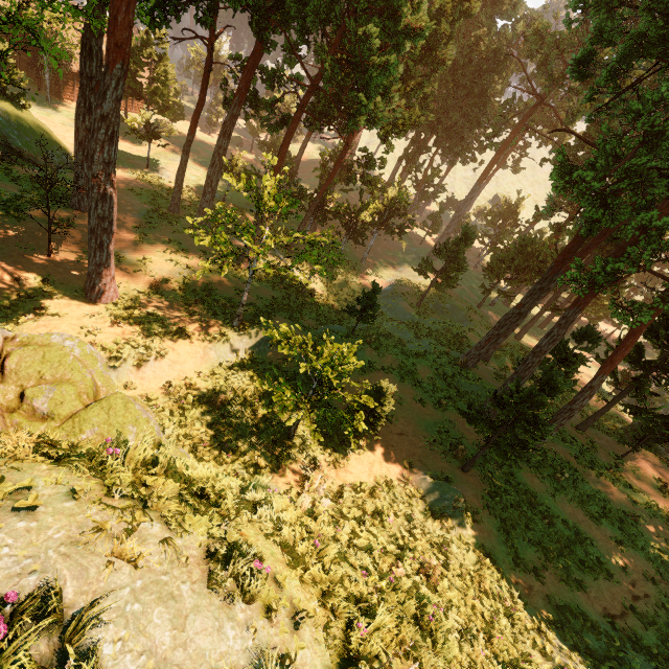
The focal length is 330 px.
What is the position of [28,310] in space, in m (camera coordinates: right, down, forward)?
(-12.35, -0.95, 13.51)

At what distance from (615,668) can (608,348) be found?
51.7 feet

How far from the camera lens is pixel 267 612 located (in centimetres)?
276

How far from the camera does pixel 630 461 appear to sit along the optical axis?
832 inches

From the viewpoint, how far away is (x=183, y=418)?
40.8 feet

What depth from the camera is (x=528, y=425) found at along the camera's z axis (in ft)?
43.1

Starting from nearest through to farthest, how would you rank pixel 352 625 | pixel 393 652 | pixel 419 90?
pixel 393 652, pixel 352 625, pixel 419 90

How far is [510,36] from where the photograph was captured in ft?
141

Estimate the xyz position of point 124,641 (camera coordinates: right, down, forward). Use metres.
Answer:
(-1.25, 1.83, 2.00)

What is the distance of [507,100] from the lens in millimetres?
39469

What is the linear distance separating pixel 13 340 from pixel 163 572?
5.83m

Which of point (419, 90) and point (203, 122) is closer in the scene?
point (419, 90)

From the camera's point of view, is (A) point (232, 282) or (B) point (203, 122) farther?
(B) point (203, 122)

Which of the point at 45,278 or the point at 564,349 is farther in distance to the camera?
the point at 564,349

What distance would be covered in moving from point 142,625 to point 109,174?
49.4 feet

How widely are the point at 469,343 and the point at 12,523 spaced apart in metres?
29.1

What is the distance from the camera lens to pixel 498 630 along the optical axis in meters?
8.73

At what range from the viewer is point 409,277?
3934 cm

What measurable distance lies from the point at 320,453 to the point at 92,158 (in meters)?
14.0

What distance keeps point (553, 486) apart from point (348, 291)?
78.1 ft

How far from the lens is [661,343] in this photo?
18203 mm

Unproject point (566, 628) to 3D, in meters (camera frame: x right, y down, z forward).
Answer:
(7.49, 9.52, 10.82)

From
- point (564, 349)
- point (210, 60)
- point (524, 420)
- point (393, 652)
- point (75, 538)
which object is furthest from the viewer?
point (210, 60)
